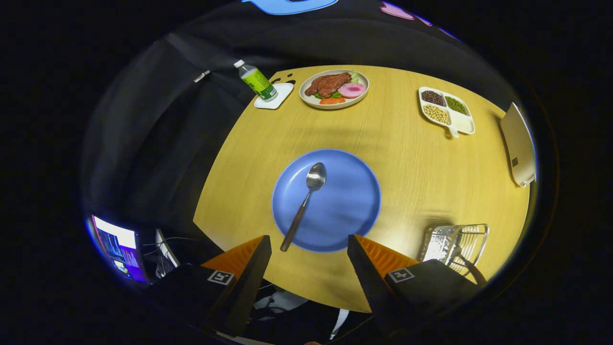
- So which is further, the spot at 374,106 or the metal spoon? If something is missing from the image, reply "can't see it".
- The spot at 374,106
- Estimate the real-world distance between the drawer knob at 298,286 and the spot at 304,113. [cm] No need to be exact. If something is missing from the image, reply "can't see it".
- can't see it
